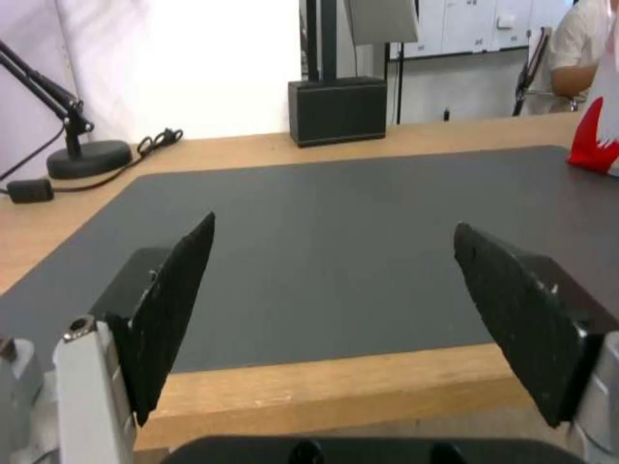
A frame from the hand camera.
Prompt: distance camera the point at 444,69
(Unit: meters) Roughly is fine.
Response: 2.86 meters

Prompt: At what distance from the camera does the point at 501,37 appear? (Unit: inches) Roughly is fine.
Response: 107 inches

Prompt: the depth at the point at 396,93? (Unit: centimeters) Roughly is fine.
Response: 284 centimeters

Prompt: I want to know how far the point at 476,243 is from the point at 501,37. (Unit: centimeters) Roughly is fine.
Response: 334 centimeters

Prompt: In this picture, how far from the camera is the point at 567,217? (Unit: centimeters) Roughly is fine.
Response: 38 centimeters

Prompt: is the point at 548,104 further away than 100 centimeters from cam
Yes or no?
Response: yes

